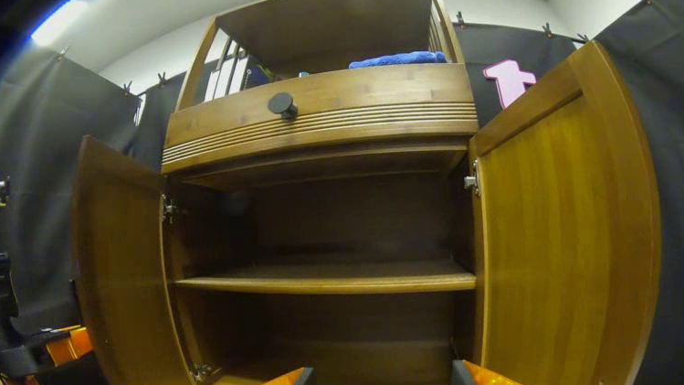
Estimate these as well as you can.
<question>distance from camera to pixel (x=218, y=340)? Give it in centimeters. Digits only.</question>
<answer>56.8</answer>
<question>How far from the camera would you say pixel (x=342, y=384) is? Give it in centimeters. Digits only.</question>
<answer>52.3</answer>
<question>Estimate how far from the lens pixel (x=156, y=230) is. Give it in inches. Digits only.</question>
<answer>18.7</answer>
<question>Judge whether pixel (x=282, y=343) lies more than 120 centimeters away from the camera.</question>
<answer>No</answer>
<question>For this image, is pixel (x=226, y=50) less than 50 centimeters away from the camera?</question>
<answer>No</answer>
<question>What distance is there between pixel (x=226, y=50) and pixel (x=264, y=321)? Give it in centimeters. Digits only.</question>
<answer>102.2</answer>
